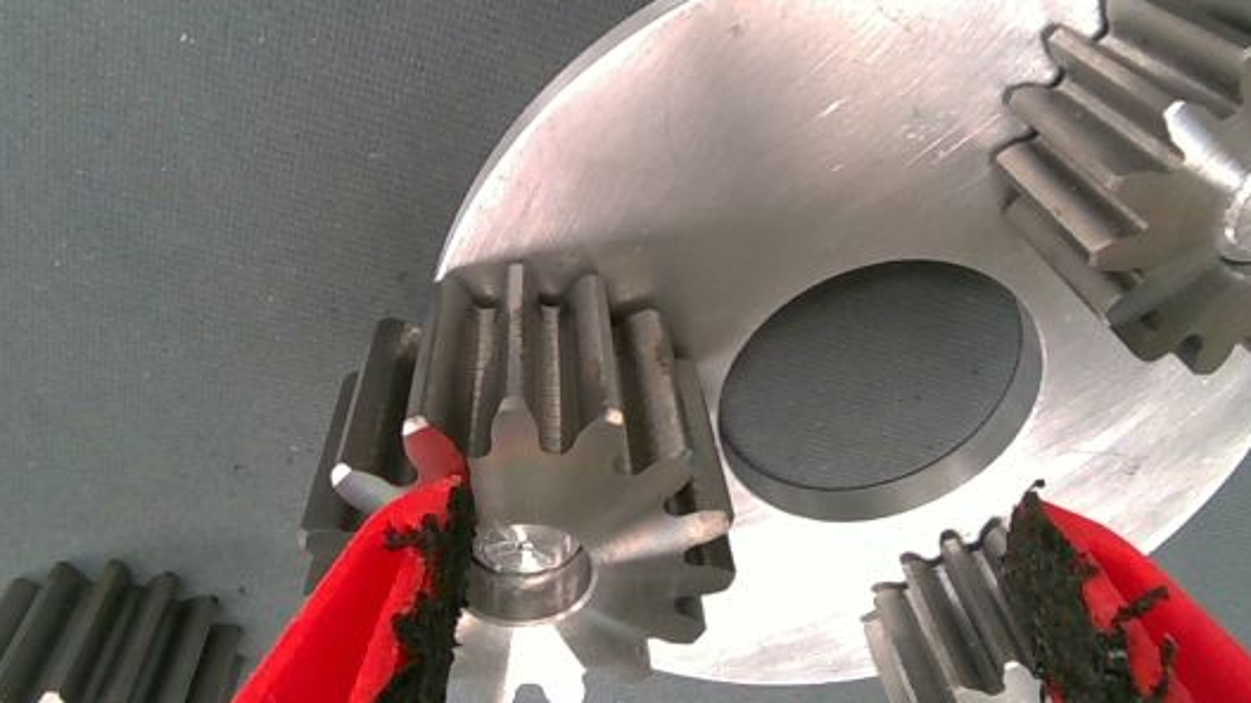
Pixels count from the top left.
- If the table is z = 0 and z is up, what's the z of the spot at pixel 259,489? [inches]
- 0 inches.
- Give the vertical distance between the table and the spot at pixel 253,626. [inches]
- 0 inches.
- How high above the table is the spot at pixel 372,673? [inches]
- 3 inches.
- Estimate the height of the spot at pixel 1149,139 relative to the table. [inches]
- 1 inch.
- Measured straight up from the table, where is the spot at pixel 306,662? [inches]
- 3 inches.
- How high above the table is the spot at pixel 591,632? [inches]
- 2 inches.
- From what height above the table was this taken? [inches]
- 5 inches.
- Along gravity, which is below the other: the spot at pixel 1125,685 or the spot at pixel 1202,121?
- The spot at pixel 1202,121.
